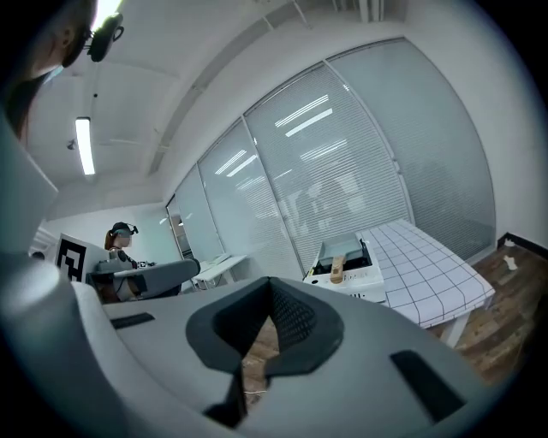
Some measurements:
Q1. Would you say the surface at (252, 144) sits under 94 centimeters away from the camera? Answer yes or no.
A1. no

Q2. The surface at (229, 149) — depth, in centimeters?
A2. 144.7

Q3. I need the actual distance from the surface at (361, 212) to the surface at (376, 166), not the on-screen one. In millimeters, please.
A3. 367

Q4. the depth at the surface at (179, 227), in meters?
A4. 2.733

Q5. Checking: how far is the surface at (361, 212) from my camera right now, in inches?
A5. 34.8

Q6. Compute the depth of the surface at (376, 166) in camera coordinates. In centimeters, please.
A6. 76.8

